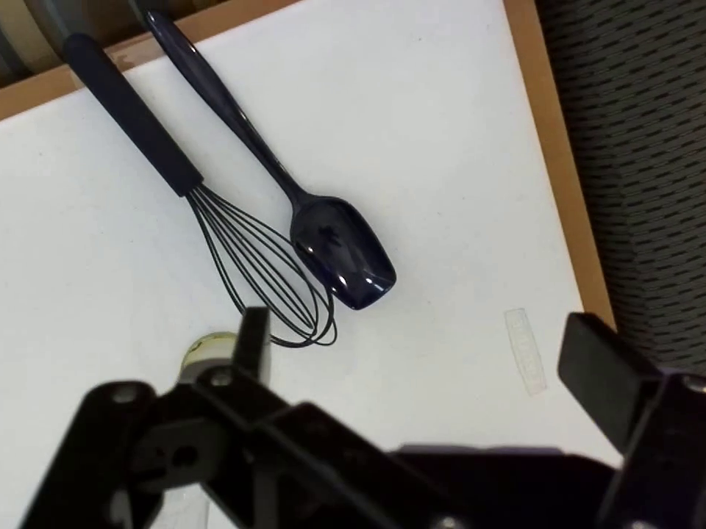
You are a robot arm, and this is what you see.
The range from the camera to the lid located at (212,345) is 41.1 centimeters.
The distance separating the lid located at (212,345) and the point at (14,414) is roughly 16.7 centimeters.
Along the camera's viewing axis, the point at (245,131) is 37.1 centimeters out.
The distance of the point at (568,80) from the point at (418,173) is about 17.8 centimeters.
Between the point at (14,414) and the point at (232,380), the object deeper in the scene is the point at (14,414).
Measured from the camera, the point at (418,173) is 39.6 centimeters away.
